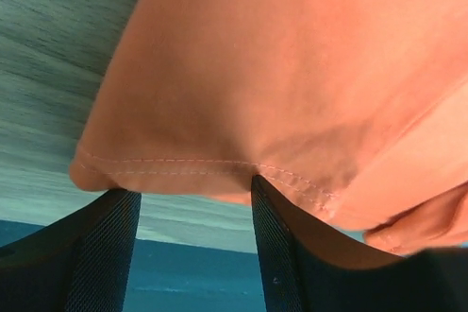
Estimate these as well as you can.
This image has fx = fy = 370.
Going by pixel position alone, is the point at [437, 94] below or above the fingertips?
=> The point at [437, 94] appears above the fingertips in the image.
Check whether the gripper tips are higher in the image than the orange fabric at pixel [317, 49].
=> No.
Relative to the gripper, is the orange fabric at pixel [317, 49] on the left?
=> no
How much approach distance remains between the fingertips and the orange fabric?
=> 0.6 cm ahead.
